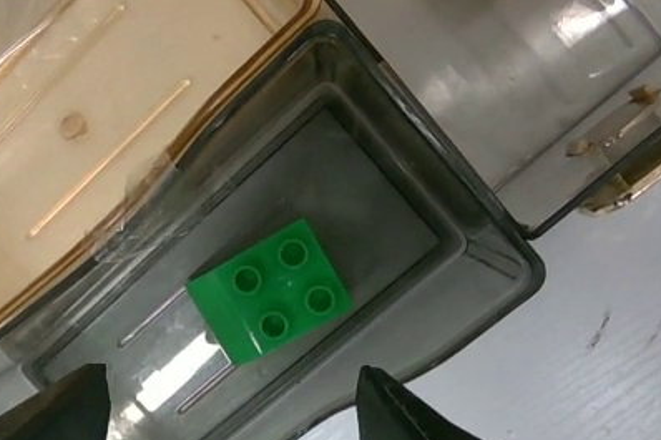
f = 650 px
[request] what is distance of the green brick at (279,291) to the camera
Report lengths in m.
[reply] Approx. 0.200 m.
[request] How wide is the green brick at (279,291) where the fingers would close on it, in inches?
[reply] Approx. 1.2 in.
